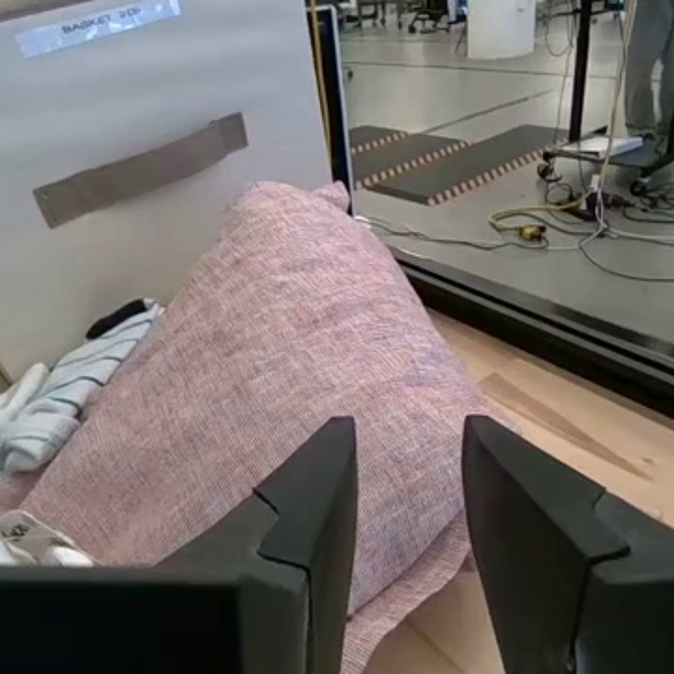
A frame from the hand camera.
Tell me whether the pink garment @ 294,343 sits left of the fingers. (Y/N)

Y

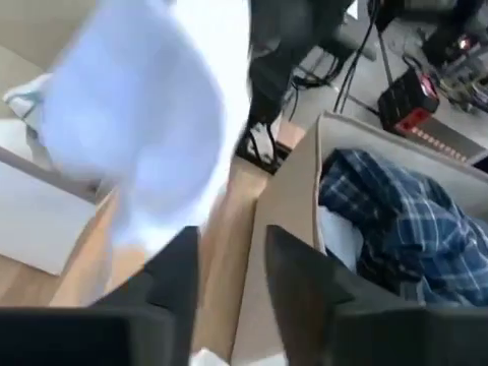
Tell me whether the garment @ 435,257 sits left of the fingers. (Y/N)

N

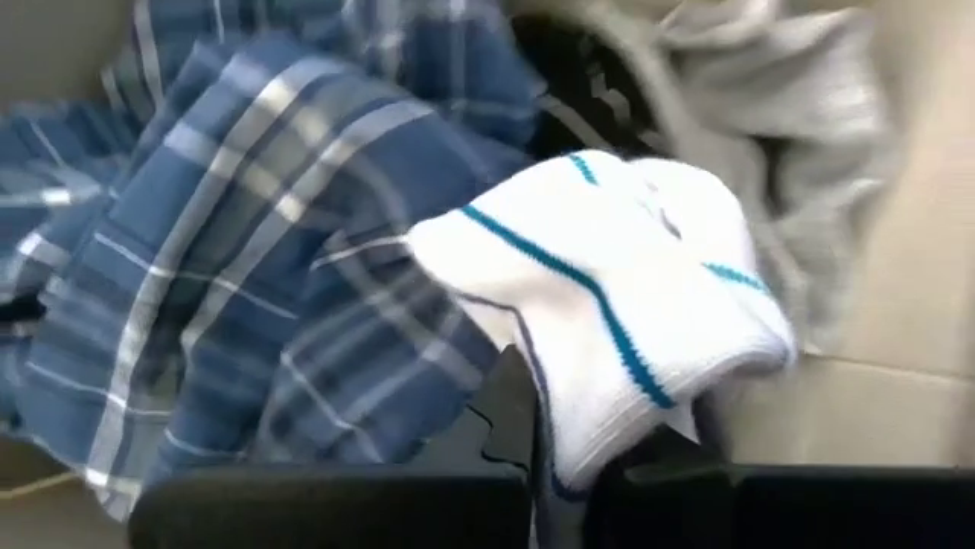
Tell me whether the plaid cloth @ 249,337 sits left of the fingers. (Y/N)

Y

